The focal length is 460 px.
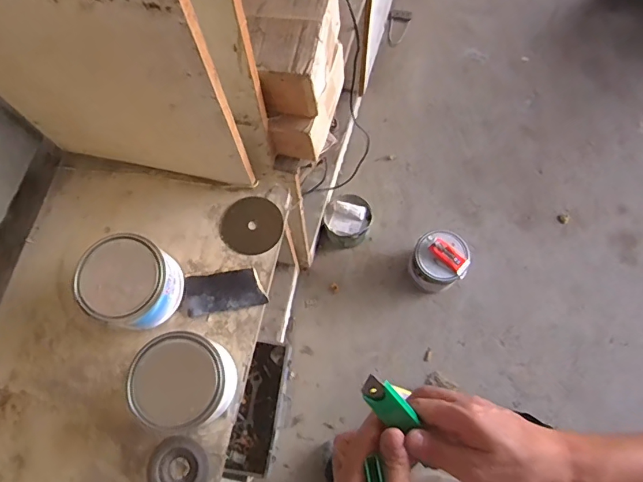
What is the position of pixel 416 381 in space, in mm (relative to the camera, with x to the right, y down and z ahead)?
(290, 427, 1383)

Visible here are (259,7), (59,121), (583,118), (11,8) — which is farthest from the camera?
(583,118)

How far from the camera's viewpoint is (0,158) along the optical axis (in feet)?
2.46

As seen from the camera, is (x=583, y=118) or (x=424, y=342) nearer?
(x=424, y=342)

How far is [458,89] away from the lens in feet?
5.41

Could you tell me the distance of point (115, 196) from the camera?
79.7 cm

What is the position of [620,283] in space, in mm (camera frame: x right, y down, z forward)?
(912, 131, 1380)

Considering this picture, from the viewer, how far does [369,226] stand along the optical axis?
4.743 feet

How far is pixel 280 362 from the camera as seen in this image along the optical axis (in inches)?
47.48

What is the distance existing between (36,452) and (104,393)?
0.410 feet

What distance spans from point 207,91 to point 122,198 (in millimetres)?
354

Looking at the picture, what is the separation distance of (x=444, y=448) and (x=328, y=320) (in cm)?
108.2

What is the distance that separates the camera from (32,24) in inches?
19.13

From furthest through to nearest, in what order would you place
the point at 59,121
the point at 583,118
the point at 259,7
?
the point at 583,118, the point at 59,121, the point at 259,7

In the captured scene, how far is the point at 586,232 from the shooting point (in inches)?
56.68

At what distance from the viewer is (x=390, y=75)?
1652 millimetres

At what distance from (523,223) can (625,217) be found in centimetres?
31.4

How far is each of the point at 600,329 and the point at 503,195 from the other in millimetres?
495

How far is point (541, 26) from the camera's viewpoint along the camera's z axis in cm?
170.1

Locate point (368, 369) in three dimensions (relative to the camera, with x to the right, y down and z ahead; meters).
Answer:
(0.143, 0.392, 1.390)

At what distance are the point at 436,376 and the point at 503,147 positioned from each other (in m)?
0.80

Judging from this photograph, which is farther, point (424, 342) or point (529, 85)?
point (529, 85)
